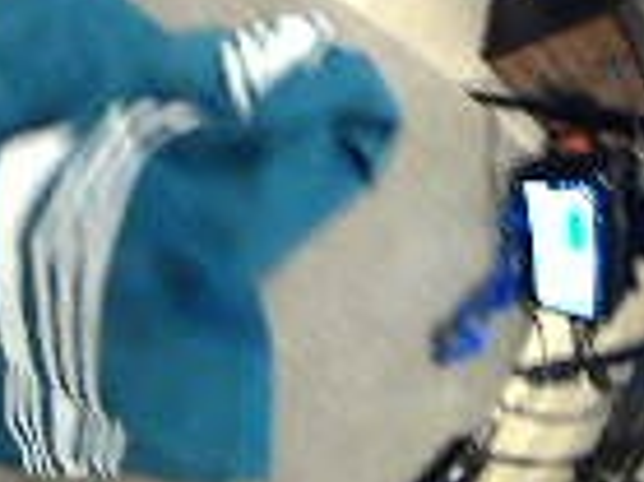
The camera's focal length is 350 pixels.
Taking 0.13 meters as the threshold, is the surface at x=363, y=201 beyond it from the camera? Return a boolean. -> true
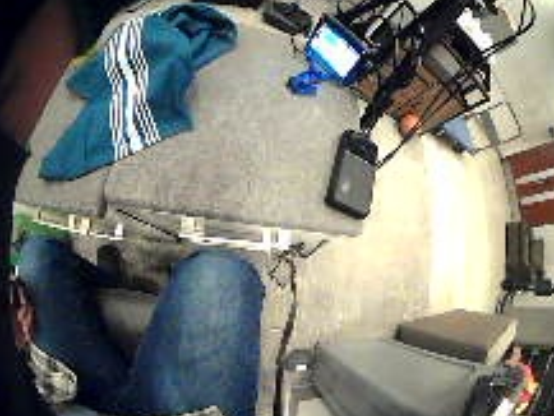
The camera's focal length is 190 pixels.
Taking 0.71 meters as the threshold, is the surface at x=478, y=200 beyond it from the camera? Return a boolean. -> true
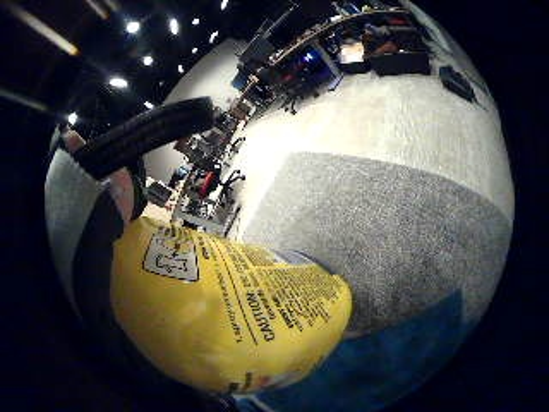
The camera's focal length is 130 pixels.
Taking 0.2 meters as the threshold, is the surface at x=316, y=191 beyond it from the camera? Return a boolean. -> false
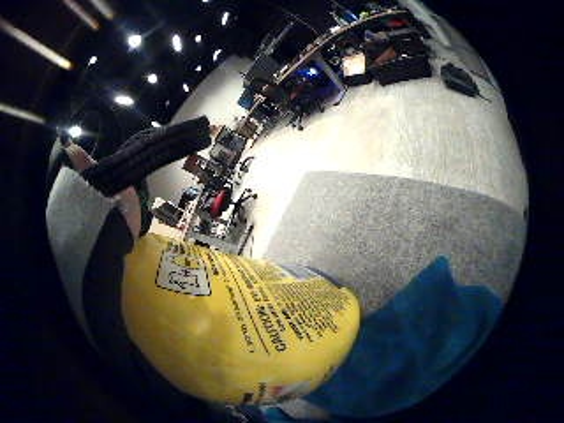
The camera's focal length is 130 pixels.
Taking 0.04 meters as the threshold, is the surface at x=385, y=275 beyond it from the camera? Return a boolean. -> true
